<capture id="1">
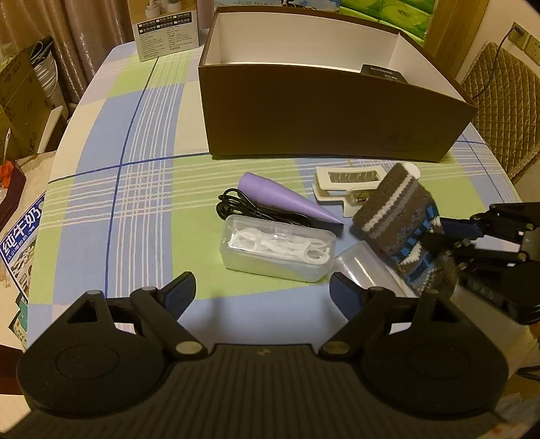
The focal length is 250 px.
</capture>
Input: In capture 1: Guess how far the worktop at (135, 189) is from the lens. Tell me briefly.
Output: It's about 26.1 centimeters away.
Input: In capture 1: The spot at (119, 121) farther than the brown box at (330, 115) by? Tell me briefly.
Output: The gap is 7.5 centimeters.
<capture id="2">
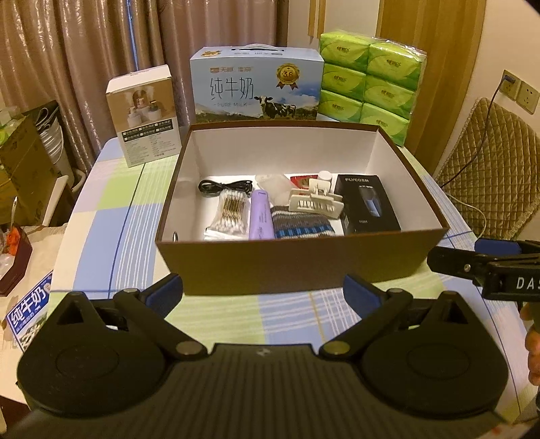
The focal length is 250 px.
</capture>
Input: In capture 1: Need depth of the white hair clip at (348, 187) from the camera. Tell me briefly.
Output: I'd say 24.6 centimeters.
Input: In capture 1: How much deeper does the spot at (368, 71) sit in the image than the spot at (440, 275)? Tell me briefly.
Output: Approximately 15.5 centimeters.
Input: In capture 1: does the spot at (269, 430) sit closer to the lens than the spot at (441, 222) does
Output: Yep
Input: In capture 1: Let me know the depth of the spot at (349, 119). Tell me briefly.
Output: Estimated at 24.6 centimeters.
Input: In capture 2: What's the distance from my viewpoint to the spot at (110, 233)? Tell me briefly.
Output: The depth is 37.6 centimeters.
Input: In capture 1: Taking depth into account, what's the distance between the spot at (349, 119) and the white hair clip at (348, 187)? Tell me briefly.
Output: It's about 7.5 centimeters.
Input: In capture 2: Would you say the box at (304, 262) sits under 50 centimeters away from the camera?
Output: Yep
